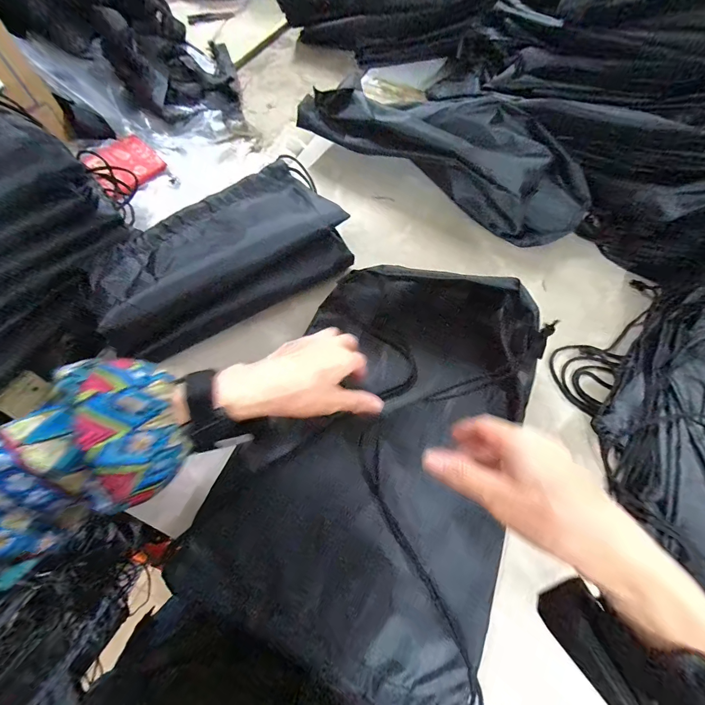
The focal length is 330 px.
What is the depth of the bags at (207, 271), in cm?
41.1
